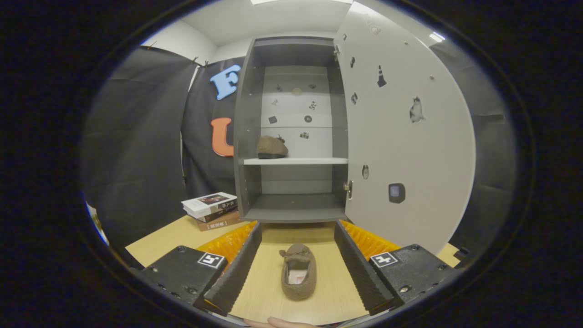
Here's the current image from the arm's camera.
- Of the point at x=259, y=194 and the point at x=343, y=193, which sits deeper in the scene? Return JSON.
- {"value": "point at x=259, y=194"}
- The point at x=361, y=219 further away than the point at x=264, y=187? Return JSON.
- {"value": false}
